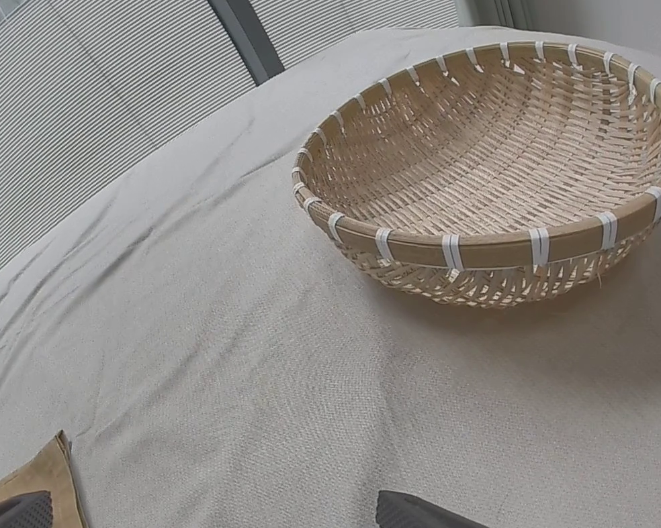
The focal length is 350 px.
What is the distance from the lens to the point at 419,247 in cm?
16.5

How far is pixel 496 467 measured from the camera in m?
0.146

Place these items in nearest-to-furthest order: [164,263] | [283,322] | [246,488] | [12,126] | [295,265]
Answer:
[246,488] < [283,322] < [295,265] < [164,263] < [12,126]

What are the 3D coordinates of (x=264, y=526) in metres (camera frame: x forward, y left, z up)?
(0.147, 0.026, -0.134)

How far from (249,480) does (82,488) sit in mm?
153

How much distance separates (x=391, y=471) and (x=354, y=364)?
0.071m

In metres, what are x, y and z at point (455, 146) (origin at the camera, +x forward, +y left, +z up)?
(0.345, -0.124, 0.113)

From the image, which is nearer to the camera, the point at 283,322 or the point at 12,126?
the point at 283,322

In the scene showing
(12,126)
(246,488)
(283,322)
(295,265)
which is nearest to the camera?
(246,488)

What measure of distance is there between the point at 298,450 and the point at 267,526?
0.045 m

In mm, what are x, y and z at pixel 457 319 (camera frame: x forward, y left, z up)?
(216, -78, -31)

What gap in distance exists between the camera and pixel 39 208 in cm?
96.8

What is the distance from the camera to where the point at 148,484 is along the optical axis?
17.9cm

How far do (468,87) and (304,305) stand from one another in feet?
0.884

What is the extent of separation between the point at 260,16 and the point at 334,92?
625mm

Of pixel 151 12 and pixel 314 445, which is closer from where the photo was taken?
pixel 314 445

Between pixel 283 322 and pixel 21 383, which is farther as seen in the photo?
pixel 21 383

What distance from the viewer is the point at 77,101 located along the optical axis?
913 mm

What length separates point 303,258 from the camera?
0.310 meters

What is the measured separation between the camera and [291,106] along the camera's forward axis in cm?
69.6

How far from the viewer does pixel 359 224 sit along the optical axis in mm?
189

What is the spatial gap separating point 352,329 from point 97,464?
0.735 ft

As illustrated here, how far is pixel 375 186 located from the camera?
0.330 metres
